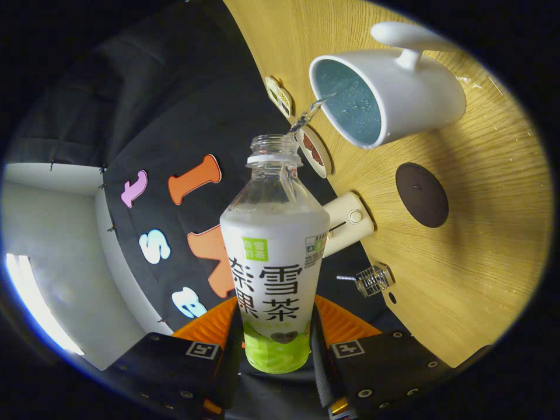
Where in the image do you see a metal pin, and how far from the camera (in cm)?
(372, 280), 44.8 cm

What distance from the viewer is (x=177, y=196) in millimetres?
826

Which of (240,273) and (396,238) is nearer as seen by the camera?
(240,273)

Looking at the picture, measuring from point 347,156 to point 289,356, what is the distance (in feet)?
1.202

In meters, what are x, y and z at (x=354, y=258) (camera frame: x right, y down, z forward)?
(0.281, 0.208, 0.660)

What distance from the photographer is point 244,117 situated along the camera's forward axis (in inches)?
30.07

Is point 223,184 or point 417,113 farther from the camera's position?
point 223,184

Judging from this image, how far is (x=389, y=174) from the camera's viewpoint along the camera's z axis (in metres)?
0.226

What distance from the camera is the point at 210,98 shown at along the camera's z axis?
81.3cm

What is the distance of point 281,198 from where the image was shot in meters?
0.085

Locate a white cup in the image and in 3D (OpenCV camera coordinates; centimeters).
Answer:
[394, 96], at (5.0, -5.7, 5.7)

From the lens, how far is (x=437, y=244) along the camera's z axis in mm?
171

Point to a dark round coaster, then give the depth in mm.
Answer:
(422, 195), 170 mm

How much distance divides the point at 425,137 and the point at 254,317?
206mm

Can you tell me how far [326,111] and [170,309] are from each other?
50.69 inches

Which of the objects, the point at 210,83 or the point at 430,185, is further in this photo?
the point at 210,83

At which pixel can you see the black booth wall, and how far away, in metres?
[161, 134], 0.881 metres

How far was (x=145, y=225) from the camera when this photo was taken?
2.935 feet

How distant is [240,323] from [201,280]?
0.823 meters

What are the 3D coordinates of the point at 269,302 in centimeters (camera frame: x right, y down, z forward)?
(-0.5, 5.4, 8.7)

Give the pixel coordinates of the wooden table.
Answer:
(482, 245)

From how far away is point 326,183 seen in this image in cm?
68.0

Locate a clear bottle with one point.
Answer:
(275, 256)
